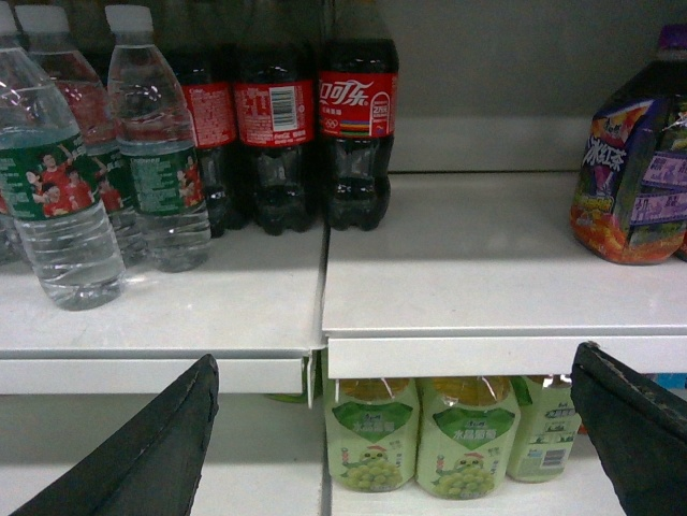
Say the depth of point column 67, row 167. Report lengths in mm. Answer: 313
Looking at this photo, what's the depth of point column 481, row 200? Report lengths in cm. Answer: 54.0
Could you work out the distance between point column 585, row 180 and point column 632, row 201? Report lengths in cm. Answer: 5.3
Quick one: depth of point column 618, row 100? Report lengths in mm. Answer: 374
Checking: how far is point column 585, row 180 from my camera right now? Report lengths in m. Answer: 0.413
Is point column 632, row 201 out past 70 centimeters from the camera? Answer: No.
